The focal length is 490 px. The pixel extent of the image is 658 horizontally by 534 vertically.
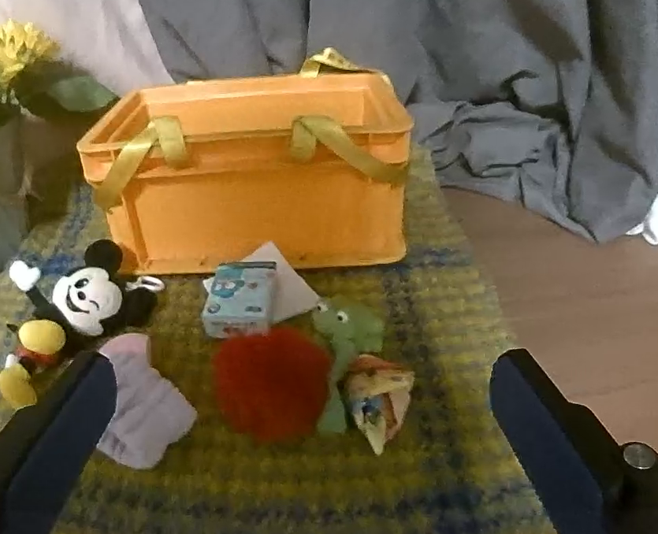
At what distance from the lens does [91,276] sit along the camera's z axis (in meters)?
0.37

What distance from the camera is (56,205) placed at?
560mm

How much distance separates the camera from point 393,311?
41.3 cm

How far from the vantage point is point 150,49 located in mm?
567

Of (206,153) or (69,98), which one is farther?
(69,98)

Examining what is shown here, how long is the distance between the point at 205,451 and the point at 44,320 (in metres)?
0.17

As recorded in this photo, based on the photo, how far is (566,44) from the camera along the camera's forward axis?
453 millimetres

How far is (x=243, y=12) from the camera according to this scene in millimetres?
478

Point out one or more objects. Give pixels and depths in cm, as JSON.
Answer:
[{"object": "folded patterned pouch", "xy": [377, 395], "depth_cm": 30.7}, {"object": "frog", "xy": [344, 328], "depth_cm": 35.0}, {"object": "tissue pack", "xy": [241, 298], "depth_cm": 38.1}, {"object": "crate", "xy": [254, 176], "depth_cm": 40.5}, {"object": "pompom", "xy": [270, 379], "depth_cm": 28.8}]

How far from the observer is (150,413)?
0.28 m

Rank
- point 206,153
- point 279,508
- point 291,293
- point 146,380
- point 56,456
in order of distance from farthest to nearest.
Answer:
point 291,293, point 206,153, point 146,380, point 279,508, point 56,456

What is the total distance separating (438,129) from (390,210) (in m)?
0.23

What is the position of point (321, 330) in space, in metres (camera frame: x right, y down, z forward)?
(-0.005, 0.046, 0.353)

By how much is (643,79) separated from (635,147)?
76mm

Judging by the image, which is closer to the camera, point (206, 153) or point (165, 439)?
point (165, 439)

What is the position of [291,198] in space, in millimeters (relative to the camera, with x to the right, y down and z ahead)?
(-32, -60, 423)

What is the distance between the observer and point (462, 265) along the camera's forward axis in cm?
46.4

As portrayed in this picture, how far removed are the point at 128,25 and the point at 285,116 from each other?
0.25 metres
